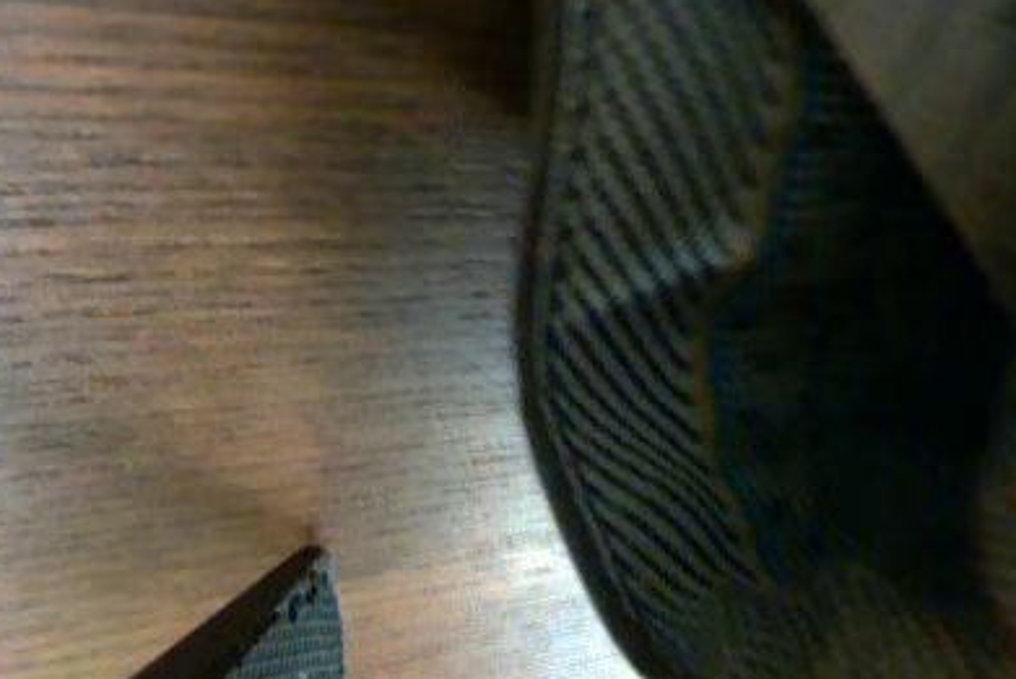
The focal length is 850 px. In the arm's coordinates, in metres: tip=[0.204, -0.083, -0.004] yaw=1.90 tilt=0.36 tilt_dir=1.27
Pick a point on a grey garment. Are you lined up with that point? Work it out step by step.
Grey garment: at (749, 235)
Going straight down, the gripper lands at: (556, 504)
Offset right in the image ~ 0.016 m
Offset up in the image ~ 0.044 m
Image right, in the arm's axes = (cos(yaw), sin(yaw)) = (cos(1.90), sin(1.90)) = (-0.323, 0.946)
Image up, in the arm's axes = (-sin(yaw), cos(yaw)) = (-0.946, -0.323)
Move = offset right * image right + offset up * image up = 0.016 * (-0.323, 0.946) + 0.044 * (-0.946, -0.323) = (-0.047, 0.001) m
Goal = tip + move = (0.204, -0.083) + (-0.047, 0.001) = (0.157, -0.082) m
Distance to move = sqrt((-0.047)**2 + 0.001**2) = 0.047 m
Lined up (within 0.02 m)? 0.047 >= 0.02, so no
